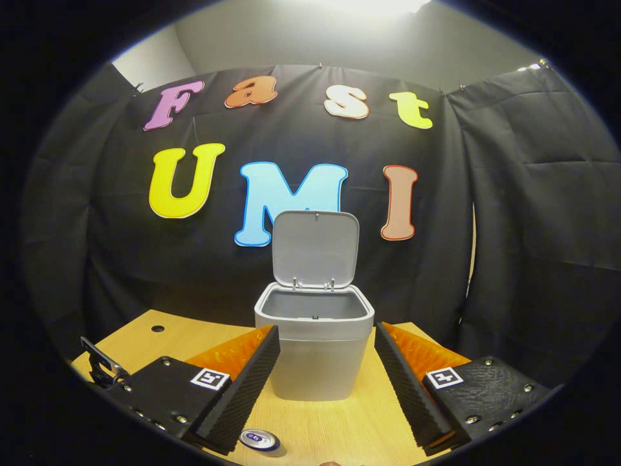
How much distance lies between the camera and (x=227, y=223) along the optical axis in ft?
2.043

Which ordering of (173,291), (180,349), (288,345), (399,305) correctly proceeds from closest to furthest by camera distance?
(288,345)
(180,349)
(173,291)
(399,305)

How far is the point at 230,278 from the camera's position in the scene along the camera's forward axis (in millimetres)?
639

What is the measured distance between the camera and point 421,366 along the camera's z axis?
0.074 meters

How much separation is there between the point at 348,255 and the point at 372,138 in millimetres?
520

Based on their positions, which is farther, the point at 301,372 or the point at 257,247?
the point at 257,247

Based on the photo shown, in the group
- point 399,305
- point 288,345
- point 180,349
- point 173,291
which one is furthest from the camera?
point 399,305

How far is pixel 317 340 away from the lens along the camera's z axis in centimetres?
27.8

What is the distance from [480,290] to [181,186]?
117.5cm

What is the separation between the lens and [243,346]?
0.356ft

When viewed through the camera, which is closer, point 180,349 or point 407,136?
point 180,349

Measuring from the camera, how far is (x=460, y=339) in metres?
0.573

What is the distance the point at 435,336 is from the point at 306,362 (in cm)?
71.8

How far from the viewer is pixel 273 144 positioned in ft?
2.083

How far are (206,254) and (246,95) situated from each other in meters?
0.725

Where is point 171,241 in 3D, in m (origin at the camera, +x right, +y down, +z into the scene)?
(-0.498, 0.030, 0.613)

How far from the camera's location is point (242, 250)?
24.66 inches

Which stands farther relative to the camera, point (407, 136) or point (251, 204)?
point (407, 136)

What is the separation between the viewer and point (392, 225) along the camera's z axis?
2.193ft

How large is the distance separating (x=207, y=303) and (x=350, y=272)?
0.547 meters

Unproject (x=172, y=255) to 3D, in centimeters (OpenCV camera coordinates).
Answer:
(-50.1, 8.8, 61.5)

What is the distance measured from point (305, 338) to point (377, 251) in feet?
1.571

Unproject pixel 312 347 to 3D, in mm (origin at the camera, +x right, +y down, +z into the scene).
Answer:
(-1, 206, 279)
